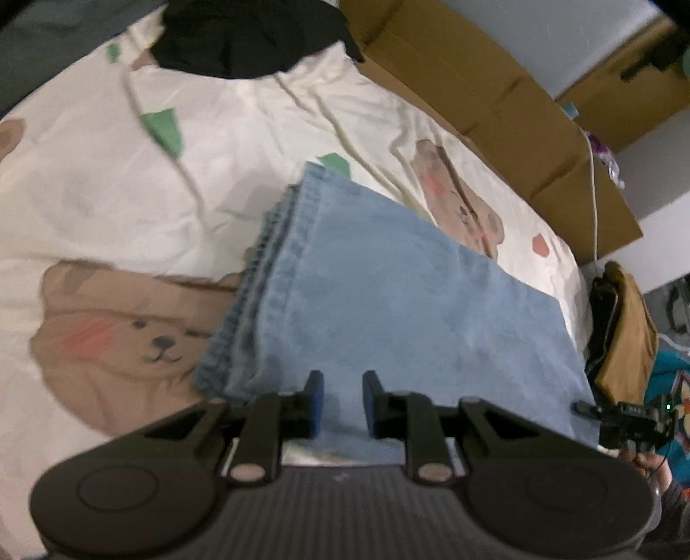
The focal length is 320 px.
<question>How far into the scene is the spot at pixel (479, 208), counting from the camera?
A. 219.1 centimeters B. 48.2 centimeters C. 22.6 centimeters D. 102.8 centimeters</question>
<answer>B.</answer>
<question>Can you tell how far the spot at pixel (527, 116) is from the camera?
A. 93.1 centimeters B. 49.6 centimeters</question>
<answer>B.</answer>
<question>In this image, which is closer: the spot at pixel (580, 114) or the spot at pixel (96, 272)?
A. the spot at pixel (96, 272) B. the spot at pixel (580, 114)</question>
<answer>A.</answer>
